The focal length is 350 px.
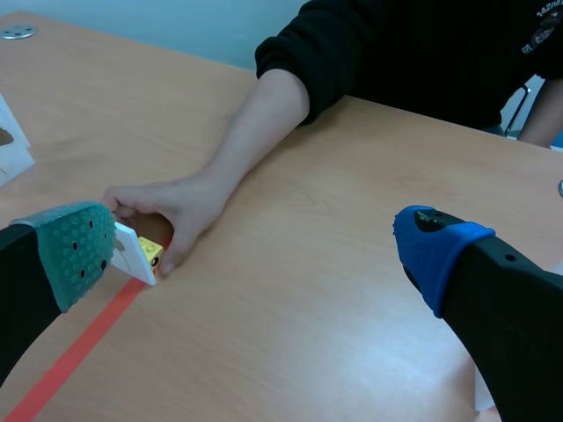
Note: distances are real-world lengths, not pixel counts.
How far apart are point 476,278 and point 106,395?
33.0 cm

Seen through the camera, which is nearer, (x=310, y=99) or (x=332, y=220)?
(x=332, y=220)

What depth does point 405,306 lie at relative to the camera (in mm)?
363

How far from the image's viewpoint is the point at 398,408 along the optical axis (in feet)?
0.98

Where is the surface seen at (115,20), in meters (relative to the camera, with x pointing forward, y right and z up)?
(0.952, -0.479, 0.529)

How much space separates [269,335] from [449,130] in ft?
1.51

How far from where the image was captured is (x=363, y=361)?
324mm

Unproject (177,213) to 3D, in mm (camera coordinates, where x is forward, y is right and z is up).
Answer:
(375, -119, -4)

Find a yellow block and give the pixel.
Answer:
(150, 251)

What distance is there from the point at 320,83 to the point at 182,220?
267mm

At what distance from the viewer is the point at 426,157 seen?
52.8 cm

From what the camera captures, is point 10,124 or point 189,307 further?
point 10,124

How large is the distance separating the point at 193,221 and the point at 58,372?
7.24 inches

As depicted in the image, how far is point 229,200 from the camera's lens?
455mm

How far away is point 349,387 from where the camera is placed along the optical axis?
308 mm

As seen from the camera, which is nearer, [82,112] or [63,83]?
[82,112]

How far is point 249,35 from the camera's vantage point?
3.374ft

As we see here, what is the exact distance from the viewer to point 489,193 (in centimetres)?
48.2
